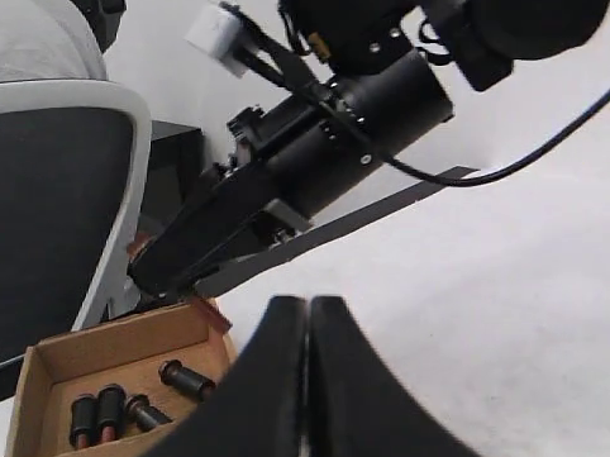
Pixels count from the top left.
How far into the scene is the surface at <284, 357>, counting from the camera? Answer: Approximately 9.4 centimetres.
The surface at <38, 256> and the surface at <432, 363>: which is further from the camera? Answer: The surface at <38, 256>.
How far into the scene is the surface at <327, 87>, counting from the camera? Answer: Approximately 31.7 centimetres.
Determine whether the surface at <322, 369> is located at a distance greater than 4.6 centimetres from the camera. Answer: Yes.
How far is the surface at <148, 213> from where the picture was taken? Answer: Approximately 152.0 centimetres.
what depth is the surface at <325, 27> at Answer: Approximately 30.2 centimetres.
